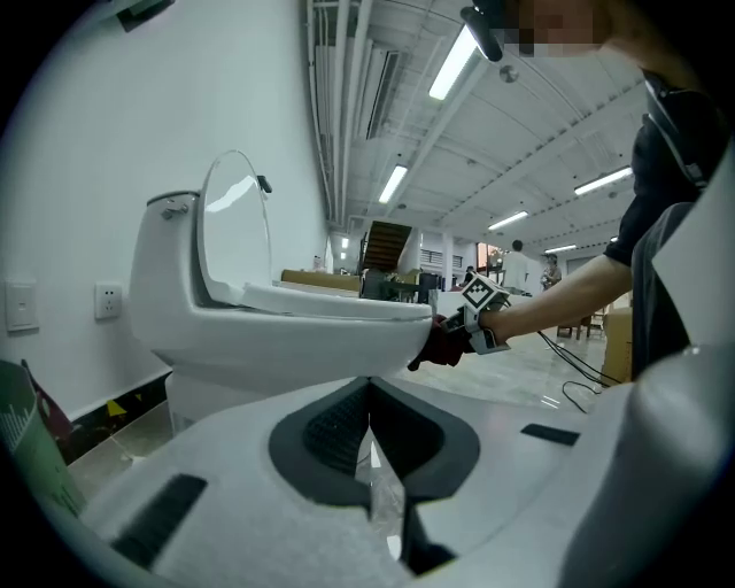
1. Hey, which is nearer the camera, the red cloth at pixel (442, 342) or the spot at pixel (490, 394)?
The red cloth at pixel (442, 342).
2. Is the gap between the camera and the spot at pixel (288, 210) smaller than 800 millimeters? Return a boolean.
False
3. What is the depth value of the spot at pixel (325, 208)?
Roughly 4102 millimeters.
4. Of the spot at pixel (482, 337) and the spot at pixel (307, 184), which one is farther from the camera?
The spot at pixel (307, 184).
